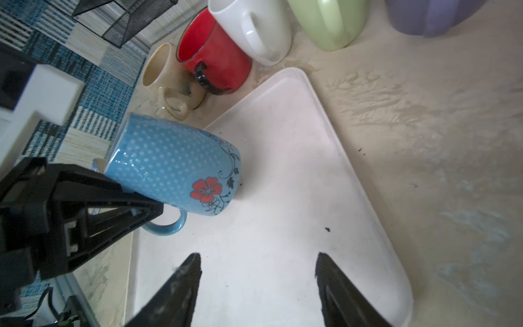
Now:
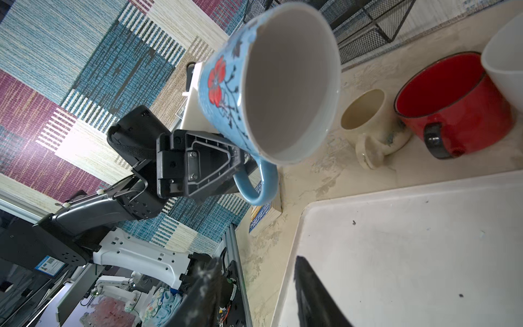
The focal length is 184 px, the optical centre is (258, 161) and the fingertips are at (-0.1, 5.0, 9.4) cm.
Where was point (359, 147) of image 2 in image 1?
[159, 101]
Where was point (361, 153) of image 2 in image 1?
[162, 106]
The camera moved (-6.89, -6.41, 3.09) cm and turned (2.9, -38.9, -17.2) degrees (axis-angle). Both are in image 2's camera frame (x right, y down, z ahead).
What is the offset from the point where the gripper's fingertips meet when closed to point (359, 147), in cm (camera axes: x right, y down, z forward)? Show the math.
In image 1: (159, 101)
Lens distortion: small
Without the rotation = (159, 101) rotated by (-2.9, 38.9, 17.2) degrees = (310, 110)
Disparity in x = 310 - 359 = -49 px
Pixels from centre = 310 - 258 = 52 px
Depth = (focal length * move right - pixels from centre * move ahead) / disparity = (184 * (-6.89) - 52 * 3.09) / (-49) = (-1267.76 - 160.68) / (-49) = -1428.44 / (-49) = 29.2 cm
Right of the camera: about 16.0 cm
Down from the camera: about -2.0 cm
From the fingertips = (right, down, depth) - fingertips = (16.0, -2.0, 29.2) - (-0.1, 5.0, 9.4) = (16.1, -7.0, 19.8) cm
Is that point where the fingertips would close? no
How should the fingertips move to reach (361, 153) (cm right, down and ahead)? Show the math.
In image 1: (162, 106)
Lens distortion: small
Without the rotation = (162, 106) rotated by (-2.9, 38.9, 17.2) degrees = (311, 114)
Disparity in x = 311 - 361 = -50 px
Pixels from centre = 311 - 258 = 53 px
Depth = (focal length * move right - pixels from centre * move ahead) / disparity = (184 * (-6.89) - 53 * 3.09) / (-50) = (-1267.76 - 163.77) / (-50) = -1431.53 / (-50) = 28.6 cm
Right of the camera = (x - centre x) * depth / focal length = (361 - 258) * 28.6 / 184 = 16.0 cm
Down from the camera = (y - centre y) * depth / focal length = (153 - 161) * 28.6 / 184 = -1.2 cm
From the fingertips = (right, down, depth) - fingertips = (16.0, -1.2, 28.6) - (-0.1, 5.0, 9.4) = (16.1, -6.2, 19.2) cm
Is that point where the fingertips would close? no
